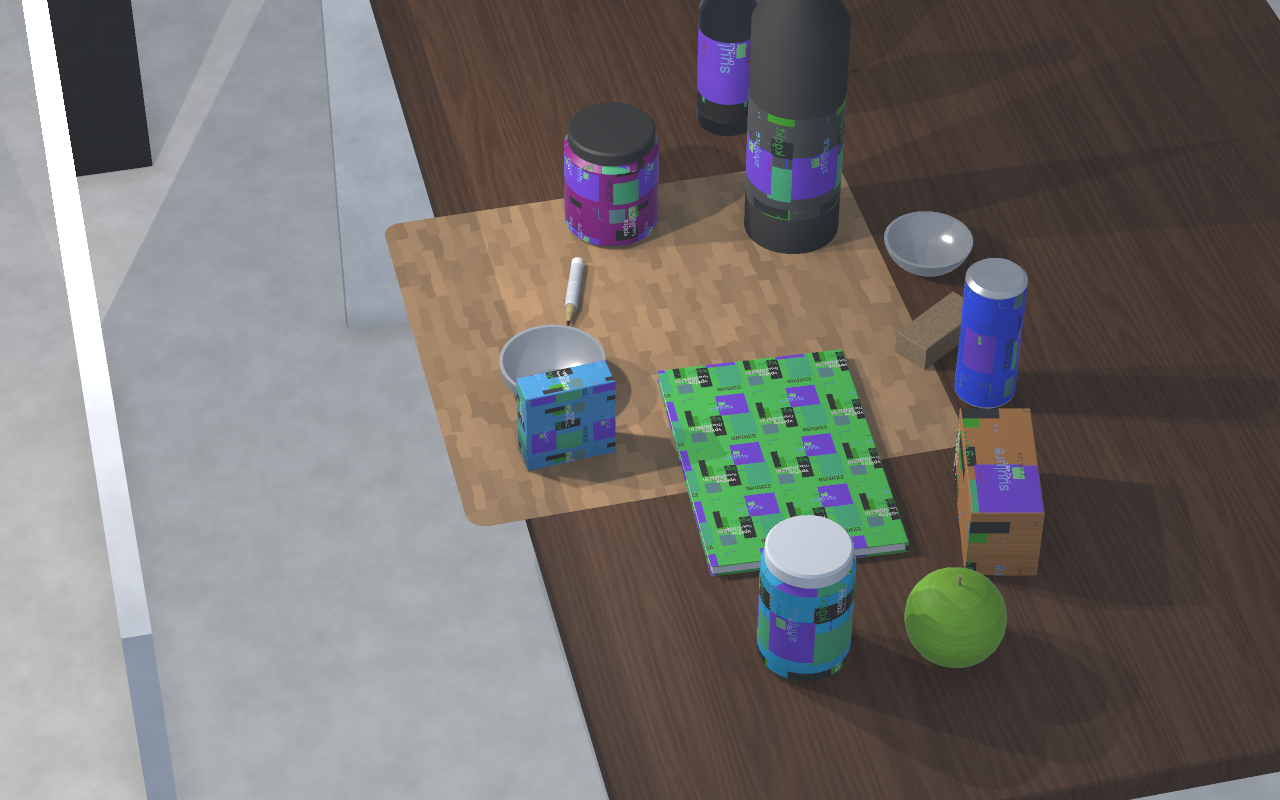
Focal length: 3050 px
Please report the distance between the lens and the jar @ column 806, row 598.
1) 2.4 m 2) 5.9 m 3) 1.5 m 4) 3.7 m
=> 1)
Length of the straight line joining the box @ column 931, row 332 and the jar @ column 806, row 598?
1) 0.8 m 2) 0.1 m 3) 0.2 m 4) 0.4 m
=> 4)
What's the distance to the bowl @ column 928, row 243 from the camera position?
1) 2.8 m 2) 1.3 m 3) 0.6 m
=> 1)
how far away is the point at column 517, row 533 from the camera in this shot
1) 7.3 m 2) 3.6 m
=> 2)
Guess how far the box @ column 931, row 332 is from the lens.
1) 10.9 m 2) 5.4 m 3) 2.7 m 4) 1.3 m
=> 3)
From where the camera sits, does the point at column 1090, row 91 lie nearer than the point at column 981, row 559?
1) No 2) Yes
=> 1)
